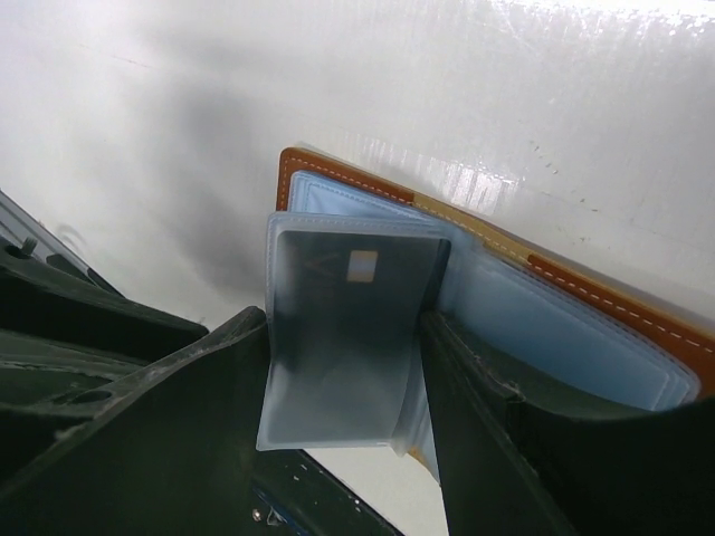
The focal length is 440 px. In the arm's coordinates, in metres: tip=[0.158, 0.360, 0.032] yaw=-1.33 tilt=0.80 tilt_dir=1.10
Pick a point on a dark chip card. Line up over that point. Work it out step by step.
Dark chip card: at (352, 302)
Where the gripper would land: (347, 319)
Offset right in the image ≈ 0.006 m
Offset up in the image ≈ 0.010 m
Image right, in the arm's axes = (cos(yaw), sin(yaw)) = (cos(-1.33), sin(-1.33)) = (0.238, -0.971)
Image up, in the arm's axes = (-sin(yaw), cos(yaw)) = (0.971, 0.238)
Move = offset right × image right + offset up × image up = 0.006 × (0.238, -0.971) + 0.010 × (0.971, 0.238) = (0.011, -0.003) m
New position = tip + move = (0.158, 0.360) + (0.011, -0.003) = (0.169, 0.357) m
Length of the move = √(0.011² + (-0.003)²) = 0.011 m
Lined up before the move (within 0.02 m)? 0.011 < 0.02, so yes
